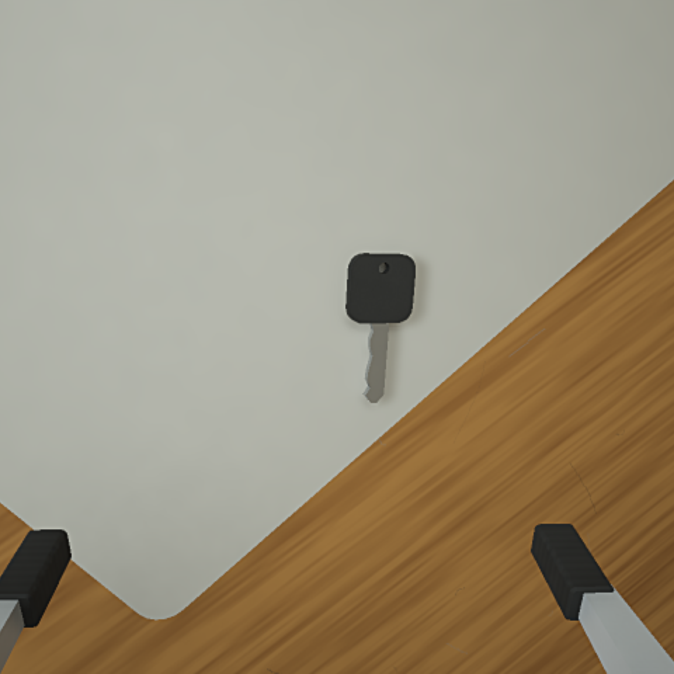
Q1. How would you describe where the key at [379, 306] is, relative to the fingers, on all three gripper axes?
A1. 2.8 cm to the right; 1.8 cm up; 9.9 cm forward

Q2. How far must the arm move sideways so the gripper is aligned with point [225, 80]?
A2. 2.3 cm to the left

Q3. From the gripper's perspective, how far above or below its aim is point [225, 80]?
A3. 9.2 cm up

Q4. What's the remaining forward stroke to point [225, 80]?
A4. 9.7 cm

